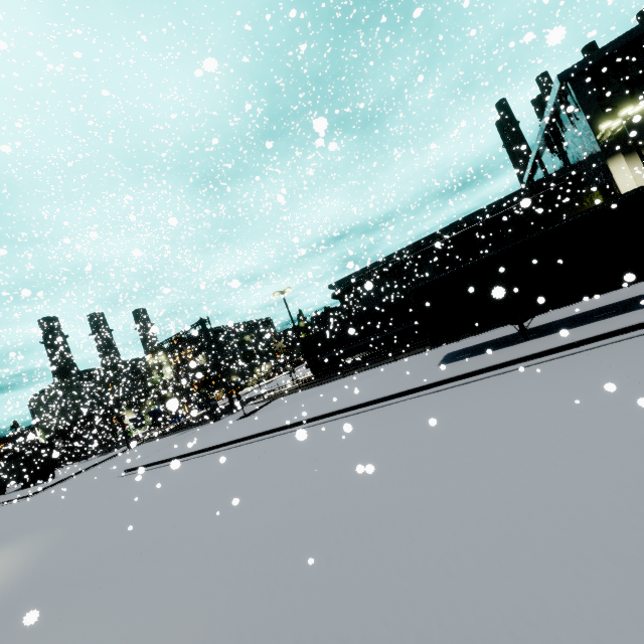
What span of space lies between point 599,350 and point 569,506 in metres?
7.07

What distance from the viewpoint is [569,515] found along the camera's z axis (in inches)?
154

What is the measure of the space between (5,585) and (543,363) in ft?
55.8

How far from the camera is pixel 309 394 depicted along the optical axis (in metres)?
22.6

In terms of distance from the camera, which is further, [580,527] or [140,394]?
[140,394]

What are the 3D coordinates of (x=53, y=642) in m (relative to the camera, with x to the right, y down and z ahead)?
(-4.60, 5.49, 5.52)

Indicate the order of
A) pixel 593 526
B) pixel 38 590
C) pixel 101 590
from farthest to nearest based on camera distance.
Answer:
pixel 38 590, pixel 101 590, pixel 593 526

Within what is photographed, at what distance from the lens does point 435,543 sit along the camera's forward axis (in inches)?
170

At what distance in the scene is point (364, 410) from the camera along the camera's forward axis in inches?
492

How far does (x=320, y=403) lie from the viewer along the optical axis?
1662cm

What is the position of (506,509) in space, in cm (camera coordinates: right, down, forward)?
(254, 258, 443)

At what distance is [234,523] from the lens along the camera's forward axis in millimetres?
7289

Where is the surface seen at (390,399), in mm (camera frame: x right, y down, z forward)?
(2661, 3010, 12430)

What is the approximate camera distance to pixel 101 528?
10.9 metres

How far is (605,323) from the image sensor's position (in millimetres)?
10562

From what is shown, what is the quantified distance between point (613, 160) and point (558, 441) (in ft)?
99.7

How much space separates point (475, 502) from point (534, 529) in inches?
38.2

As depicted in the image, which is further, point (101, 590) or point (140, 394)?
point (140, 394)

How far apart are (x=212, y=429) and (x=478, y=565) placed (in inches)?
883

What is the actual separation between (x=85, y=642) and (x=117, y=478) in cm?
1799

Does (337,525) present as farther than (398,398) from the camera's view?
No

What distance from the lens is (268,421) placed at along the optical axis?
17.4m

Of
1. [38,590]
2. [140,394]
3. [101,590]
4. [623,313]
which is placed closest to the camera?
[101,590]
